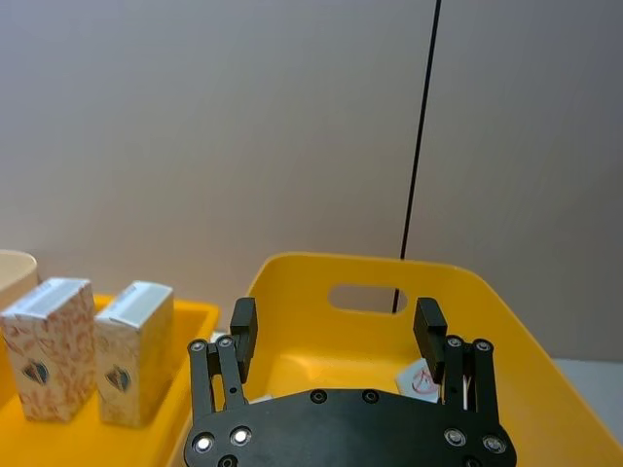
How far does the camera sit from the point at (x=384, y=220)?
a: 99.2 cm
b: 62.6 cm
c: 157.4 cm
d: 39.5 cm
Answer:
d
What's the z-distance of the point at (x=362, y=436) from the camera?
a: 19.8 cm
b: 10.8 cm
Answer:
b
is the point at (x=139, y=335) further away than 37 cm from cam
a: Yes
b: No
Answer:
b
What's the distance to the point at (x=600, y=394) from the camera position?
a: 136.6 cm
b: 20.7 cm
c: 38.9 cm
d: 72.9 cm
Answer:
c
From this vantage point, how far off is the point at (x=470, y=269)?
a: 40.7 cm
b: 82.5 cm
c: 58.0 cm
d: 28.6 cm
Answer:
a
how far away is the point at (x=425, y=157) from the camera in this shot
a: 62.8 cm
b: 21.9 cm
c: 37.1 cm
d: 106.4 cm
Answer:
c
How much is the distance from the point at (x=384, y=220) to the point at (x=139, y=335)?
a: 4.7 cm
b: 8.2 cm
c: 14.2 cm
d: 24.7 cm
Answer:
d
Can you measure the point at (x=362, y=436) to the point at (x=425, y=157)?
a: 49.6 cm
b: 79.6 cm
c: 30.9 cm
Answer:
c
